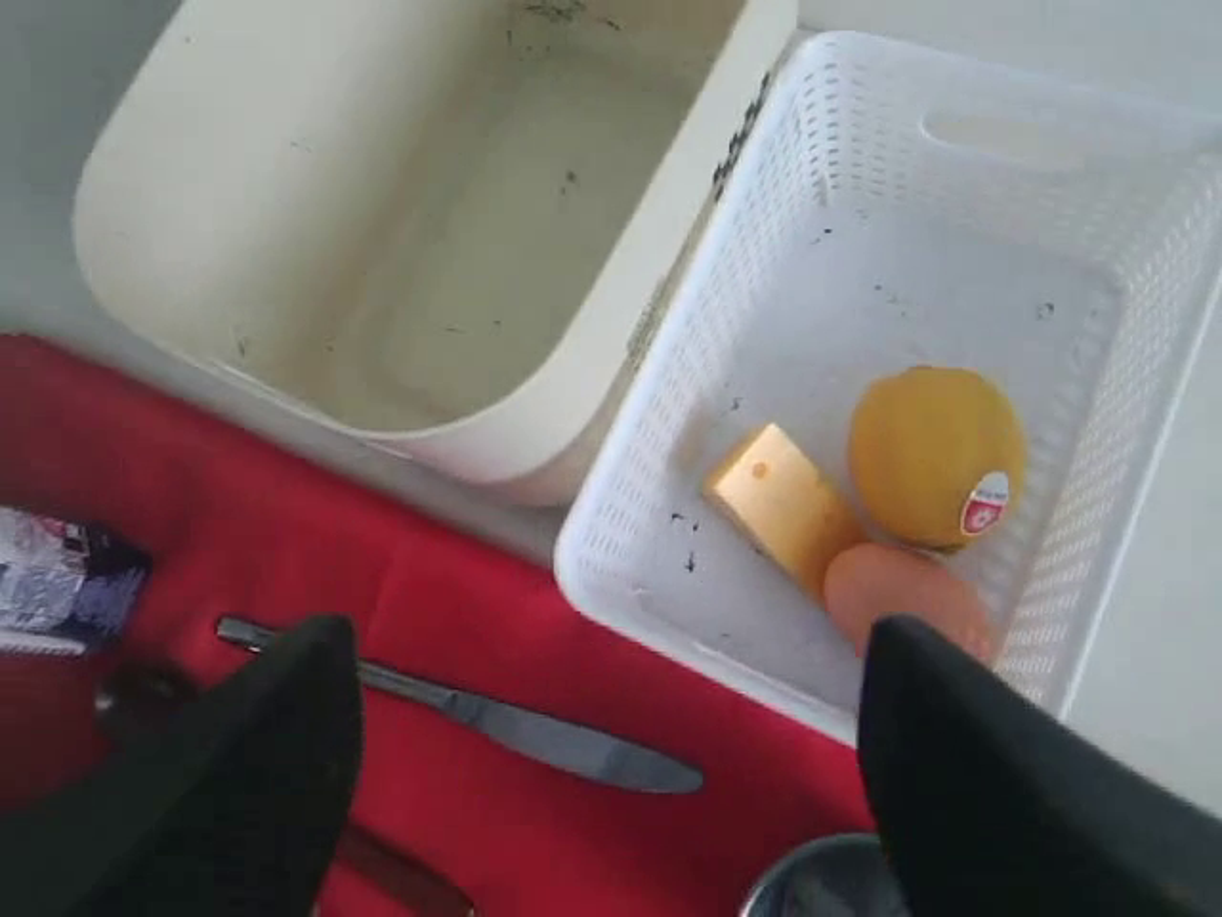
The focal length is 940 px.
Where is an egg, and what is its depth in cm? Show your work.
Position in the image: (875, 581)
Endpoints: (826, 596), (984, 606)
Apparent size = sqrt((984 - 826)^2 + (606 - 596)^2) = 158 px
Real size: about 5.3 cm
Depth = focal length * real size / apparent size = 940 * 5.3 / 158 = 31.5 cm
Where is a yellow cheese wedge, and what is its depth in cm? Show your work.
Position in the image: (770, 488)
Endpoints: (732, 451), (836, 555)
Apparent size = sqrt((836 - 732)^2 + (555 - 451)^2) = 147 px
Real size: about 5.5 cm
Depth = focal length * real size / apparent size = 940 * 5.5 / 147 = 35.2 cm
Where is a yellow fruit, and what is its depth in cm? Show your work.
Position in the image: (936, 438)
Endpoints: (937, 369), (937, 547)
Apparent size = 547 - 369 = 178 px
Real size: about 6.0 cm
Depth = focal length * real size / apparent size = 940 * 6.0 / 178 = 31.7 cm
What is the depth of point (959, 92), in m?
0.317
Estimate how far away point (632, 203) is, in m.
0.417
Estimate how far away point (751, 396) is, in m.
0.381
